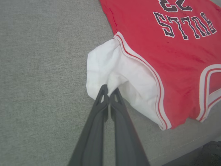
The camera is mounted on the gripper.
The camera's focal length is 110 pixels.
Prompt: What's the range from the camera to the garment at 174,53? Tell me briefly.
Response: It's about 0.196 m away.

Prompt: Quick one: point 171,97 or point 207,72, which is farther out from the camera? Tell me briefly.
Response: Point 207,72, it's more distant.

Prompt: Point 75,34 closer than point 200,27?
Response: Yep.

